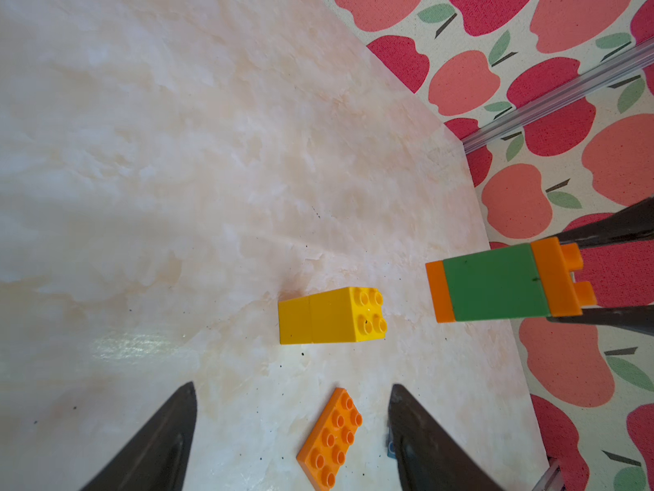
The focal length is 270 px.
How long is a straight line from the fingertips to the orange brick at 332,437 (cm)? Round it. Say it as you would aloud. fifteen centimetres
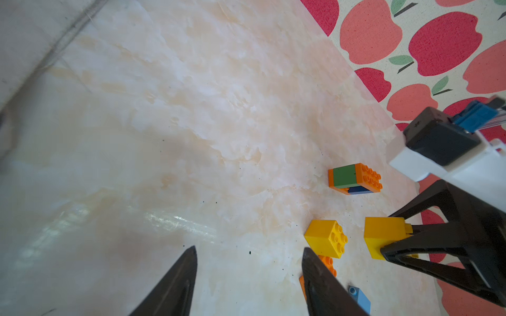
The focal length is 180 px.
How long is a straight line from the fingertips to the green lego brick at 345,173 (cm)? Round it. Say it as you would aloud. twenty-seven centimetres
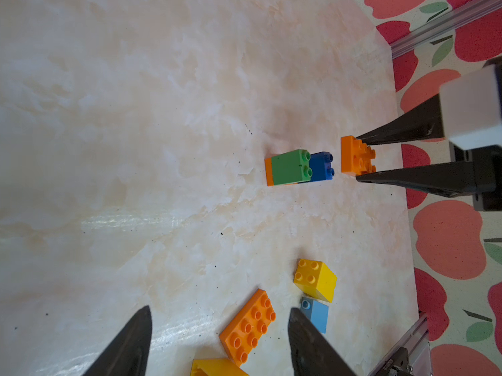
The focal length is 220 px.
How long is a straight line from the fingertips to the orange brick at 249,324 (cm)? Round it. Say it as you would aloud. fourteen centimetres
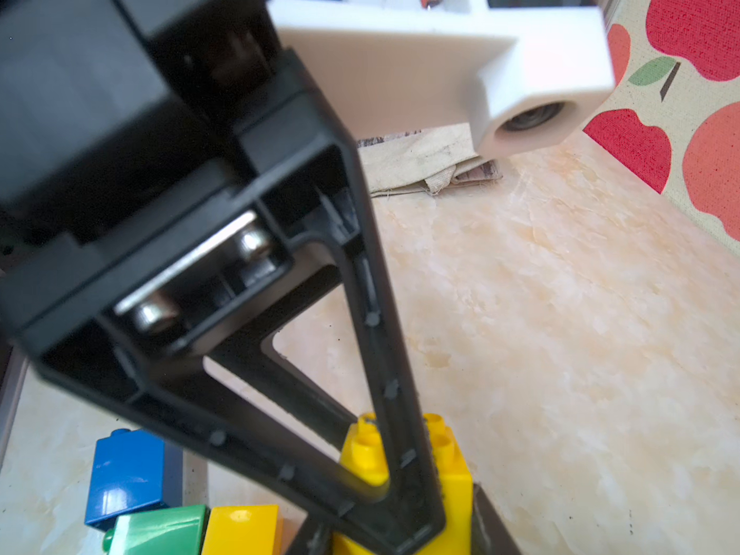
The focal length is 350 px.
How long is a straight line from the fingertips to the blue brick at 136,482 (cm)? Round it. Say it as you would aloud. sixteen centimetres
